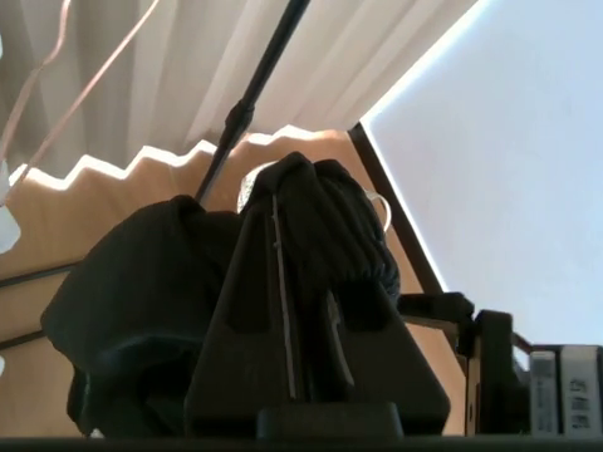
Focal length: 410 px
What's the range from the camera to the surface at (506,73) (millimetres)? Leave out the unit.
1260
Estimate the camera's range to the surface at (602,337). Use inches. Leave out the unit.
48.4
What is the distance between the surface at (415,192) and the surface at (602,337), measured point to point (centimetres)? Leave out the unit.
71.6
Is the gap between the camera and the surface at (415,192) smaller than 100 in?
yes
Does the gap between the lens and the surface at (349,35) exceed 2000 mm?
no
